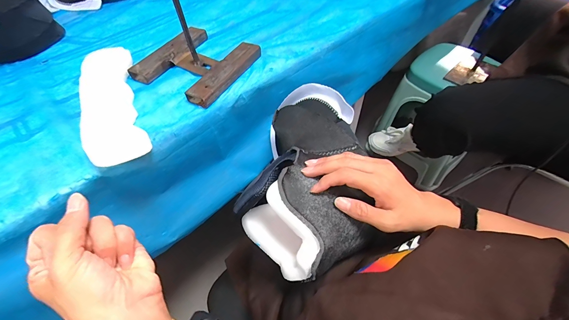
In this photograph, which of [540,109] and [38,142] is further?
[540,109]

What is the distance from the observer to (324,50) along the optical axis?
0.52 metres

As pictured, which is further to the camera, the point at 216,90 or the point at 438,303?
the point at 216,90

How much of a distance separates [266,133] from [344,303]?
0.36 m

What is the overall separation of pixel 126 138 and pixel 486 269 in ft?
1.35

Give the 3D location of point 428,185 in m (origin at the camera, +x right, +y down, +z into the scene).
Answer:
(0.627, 0.112, 1.173)

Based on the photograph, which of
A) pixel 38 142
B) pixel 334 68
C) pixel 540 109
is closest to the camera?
pixel 38 142

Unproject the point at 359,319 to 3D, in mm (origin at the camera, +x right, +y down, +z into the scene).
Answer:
(61, 129, 218)

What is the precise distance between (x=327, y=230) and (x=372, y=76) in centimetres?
51.2

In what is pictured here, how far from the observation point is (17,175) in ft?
1.14

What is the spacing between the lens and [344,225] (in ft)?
1.02

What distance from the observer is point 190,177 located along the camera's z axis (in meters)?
0.48

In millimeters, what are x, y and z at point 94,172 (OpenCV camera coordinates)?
(-244, 16, 345)

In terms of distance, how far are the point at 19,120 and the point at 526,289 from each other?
64.4cm

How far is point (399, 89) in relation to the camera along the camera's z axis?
1.03 meters

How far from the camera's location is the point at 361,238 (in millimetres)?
330

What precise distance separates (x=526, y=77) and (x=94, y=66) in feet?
3.20

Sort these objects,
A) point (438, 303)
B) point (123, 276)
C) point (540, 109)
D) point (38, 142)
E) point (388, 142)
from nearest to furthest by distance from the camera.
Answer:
point (438, 303) → point (123, 276) → point (38, 142) → point (540, 109) → point (388, 142)

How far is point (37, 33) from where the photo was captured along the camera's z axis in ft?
1.66

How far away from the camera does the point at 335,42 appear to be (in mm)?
532

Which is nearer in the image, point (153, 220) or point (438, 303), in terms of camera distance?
point (438, 303)

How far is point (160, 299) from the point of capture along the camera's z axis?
241mm

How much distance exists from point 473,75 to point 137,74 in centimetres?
99.2
